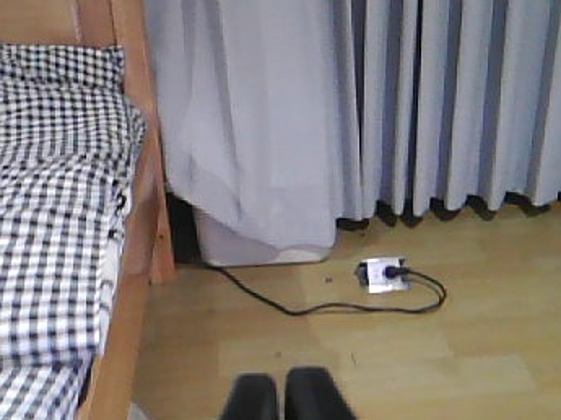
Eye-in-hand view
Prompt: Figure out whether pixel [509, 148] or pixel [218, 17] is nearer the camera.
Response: Looking at pixel [218, 17] and pixel [509, 148], what sits nearer the lens is pixel [218, 17].

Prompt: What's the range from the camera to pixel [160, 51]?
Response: Seen from the camera, pixel [160, 51] lies at a depth of 1.84 m.

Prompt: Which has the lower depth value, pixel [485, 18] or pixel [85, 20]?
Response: Between pixel [485, 18] and pixel [85, 20], the one that comes first in depth is pixel [85, 20].

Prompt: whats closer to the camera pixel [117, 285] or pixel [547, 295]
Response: Of pixel [117, 285] and pixel [547, 295], nearest the camera position is pixel [117, 285].

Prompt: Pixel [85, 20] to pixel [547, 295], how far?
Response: The Euclidean distance from pixel [85, 20] to pixel [547, 295] measures 1.20 m.

